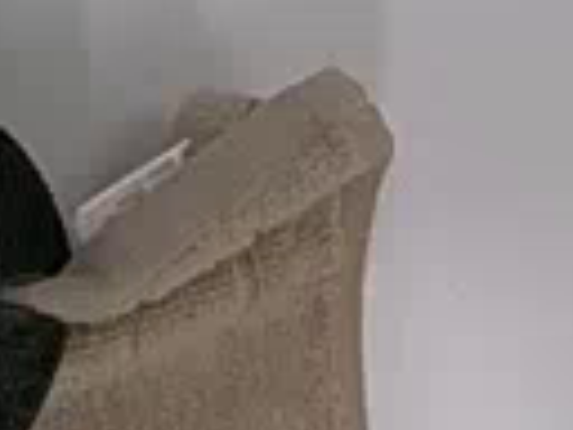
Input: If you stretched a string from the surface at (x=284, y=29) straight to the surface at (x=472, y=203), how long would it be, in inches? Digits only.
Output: 3.1
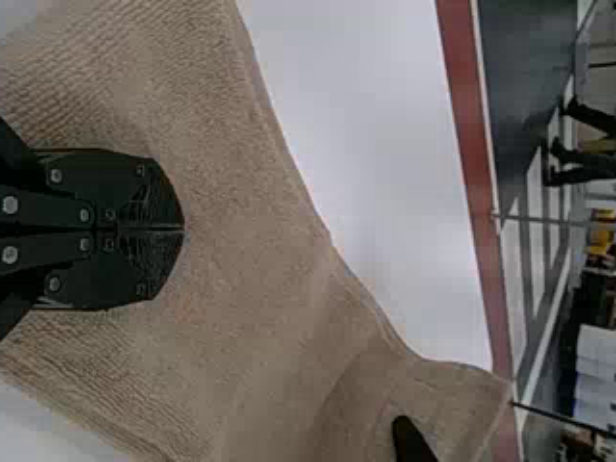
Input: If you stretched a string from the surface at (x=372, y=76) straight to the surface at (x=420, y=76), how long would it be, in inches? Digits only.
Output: 3.4
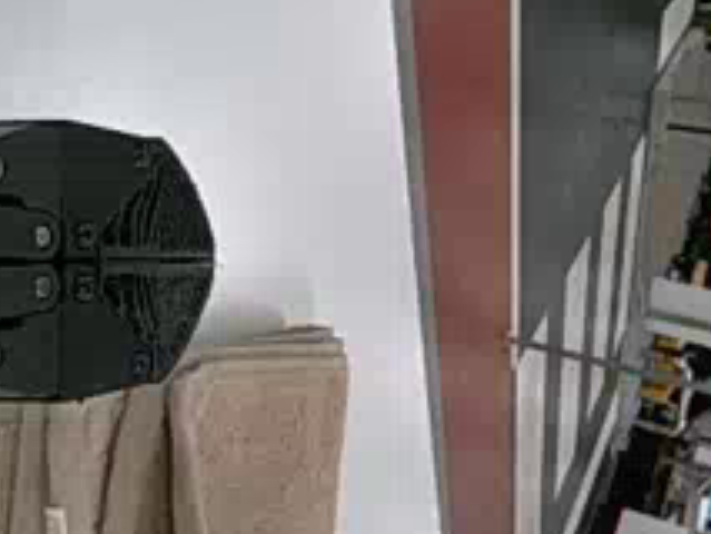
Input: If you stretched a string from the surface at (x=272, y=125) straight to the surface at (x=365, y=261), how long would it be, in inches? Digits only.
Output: 5.8
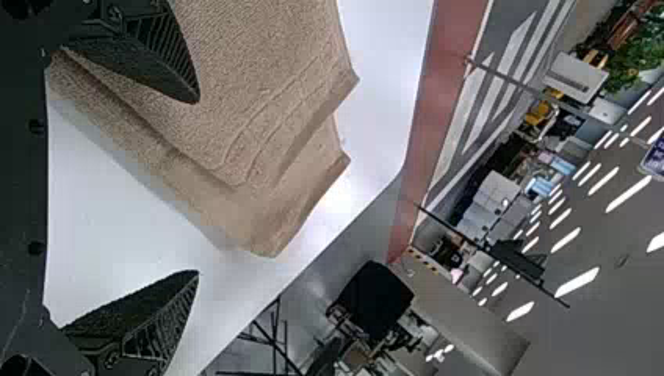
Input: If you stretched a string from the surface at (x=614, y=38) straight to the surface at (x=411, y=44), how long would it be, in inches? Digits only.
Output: 447.4
